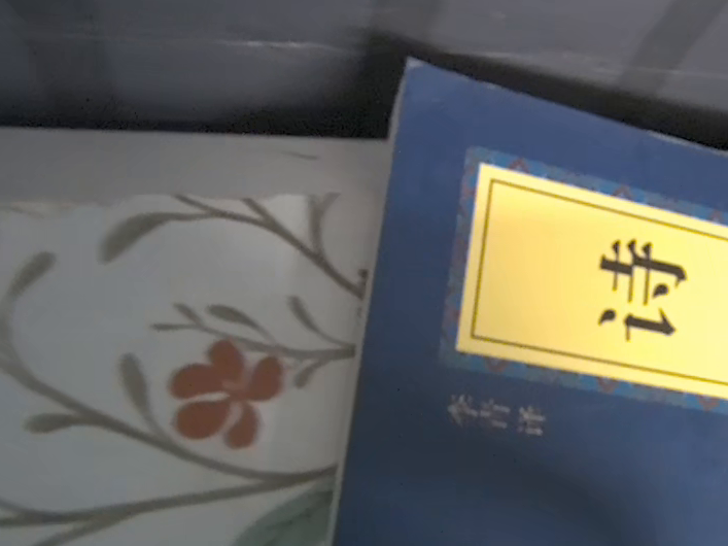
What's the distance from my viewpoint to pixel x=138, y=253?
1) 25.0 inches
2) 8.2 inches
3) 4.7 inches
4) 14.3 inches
3)
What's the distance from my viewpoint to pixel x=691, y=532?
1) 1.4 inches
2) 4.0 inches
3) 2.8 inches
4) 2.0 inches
2)
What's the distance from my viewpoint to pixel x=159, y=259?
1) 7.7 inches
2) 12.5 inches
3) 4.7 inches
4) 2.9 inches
3)
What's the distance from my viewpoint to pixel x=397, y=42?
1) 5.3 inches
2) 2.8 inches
1)
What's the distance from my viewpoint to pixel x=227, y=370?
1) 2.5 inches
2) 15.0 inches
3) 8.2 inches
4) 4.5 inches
4)
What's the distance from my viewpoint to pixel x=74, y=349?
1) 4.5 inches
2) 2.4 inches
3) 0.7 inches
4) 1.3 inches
1)
